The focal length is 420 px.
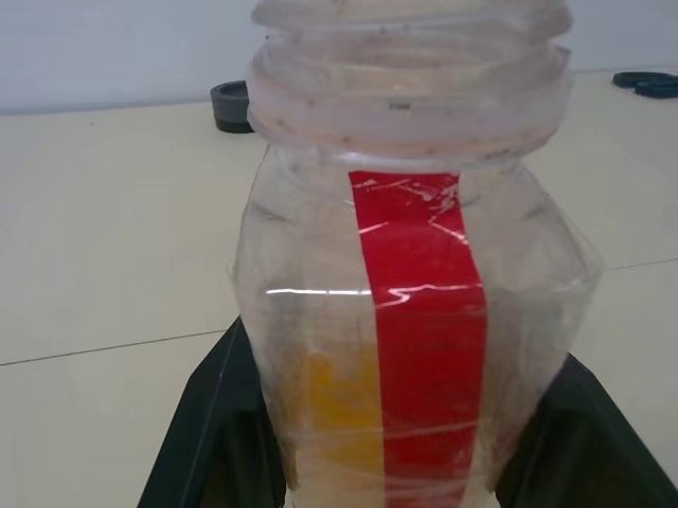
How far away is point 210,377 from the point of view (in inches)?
2.62

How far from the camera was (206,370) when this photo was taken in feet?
0.22

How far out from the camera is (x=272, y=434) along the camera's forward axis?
0.07 metres

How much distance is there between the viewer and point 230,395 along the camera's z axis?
62mm

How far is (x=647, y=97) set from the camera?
483 mm

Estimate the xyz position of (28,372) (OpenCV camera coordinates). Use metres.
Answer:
(-0.136, 0.050, 0.179)

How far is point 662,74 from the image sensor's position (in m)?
0.52

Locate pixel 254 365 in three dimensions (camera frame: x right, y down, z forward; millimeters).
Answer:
(-13, 17, 65)

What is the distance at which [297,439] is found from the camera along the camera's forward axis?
6.4cm

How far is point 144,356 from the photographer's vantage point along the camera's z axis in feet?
0.61

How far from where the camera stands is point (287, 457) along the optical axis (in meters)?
0.07

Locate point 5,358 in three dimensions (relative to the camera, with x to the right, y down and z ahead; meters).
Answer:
(-0.150, 0.045, 0.184)
